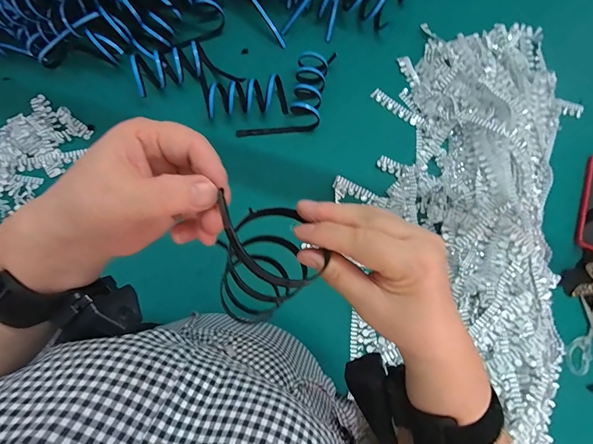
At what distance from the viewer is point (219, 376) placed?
227mm

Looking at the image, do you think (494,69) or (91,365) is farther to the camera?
(494,69)

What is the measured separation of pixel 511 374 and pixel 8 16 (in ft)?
2.981

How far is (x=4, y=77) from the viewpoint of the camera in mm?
586

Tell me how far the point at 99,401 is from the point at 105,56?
61.1cm

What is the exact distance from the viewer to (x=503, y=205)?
49.4 cm

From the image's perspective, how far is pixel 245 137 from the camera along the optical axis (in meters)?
0.574

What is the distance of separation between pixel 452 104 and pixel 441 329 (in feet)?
1.569

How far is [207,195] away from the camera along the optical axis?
18.0 cm

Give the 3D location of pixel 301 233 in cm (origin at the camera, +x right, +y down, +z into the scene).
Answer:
(0.3, 0.7, 21.3)

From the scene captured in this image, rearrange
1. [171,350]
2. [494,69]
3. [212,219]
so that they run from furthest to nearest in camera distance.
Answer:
[494,69] → [171,350] → [212,219]

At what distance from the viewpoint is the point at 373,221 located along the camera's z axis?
20.8 centimetres

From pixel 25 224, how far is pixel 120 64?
1.711ft

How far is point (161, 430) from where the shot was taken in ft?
0.631

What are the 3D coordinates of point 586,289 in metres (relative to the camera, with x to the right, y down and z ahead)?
(0.439, 0.102, 0.519)

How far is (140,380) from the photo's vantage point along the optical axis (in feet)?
0.660

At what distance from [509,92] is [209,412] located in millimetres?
619

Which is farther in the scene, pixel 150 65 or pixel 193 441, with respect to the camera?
pixel 150 65

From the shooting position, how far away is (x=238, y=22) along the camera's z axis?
62.0cm

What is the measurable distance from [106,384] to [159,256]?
321mm

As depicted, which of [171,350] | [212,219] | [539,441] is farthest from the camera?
[539,441]

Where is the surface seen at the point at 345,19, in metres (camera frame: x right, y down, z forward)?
(0.088, -0.364, 0.616)

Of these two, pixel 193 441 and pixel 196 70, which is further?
pixel 196 70
